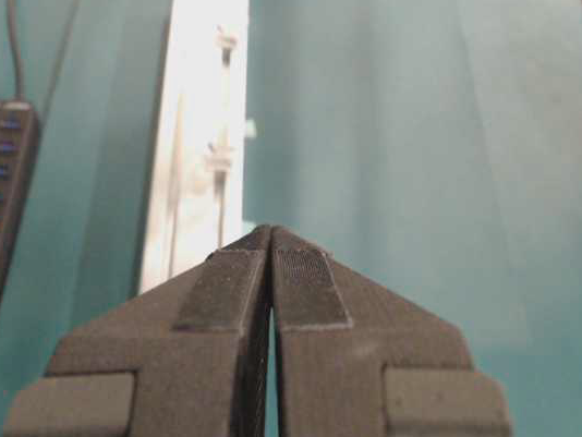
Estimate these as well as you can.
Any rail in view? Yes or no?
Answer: yes
